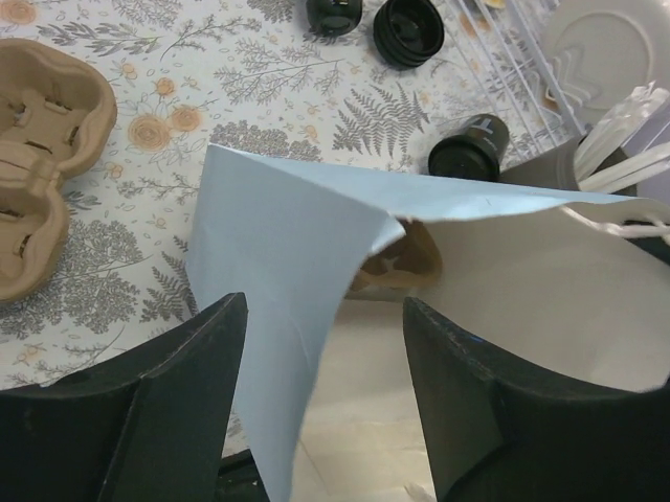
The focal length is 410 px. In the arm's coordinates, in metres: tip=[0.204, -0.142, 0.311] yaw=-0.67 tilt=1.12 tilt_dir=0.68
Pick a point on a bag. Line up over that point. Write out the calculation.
Bag: pixel (603, 326)
Spot straight below the gripper: (208, 325)
Gap right in the picture ~ 0.209 m
Gap up in the picture ~ -0.006 m
Picture right, in the arm's axes = (cos(yaw), sin(yaw)) = (cos(-0.67), sin(-0.67)) = (0.784, -0.621)
Picture up, in the arm's axes = (-sin(yaw), cos(yaw)) = (0.621, 0.784)
Move = gap right * picture right + gap up * picture up = 0.209 * (0.784, -0.621) + (-0.006) * (0.621, 0.784) = (0.160, -0.134) m
Goal = tip + move = (0.204, -0.142) + (0.160, -0.134) = (0.364, -0.276) m
Distance to move = sqrt(0.160**2 + (-0.134)**2) = 0.209 m
Lined up before the move (within 0.02 m)? 0.209 >= 0.02, so no
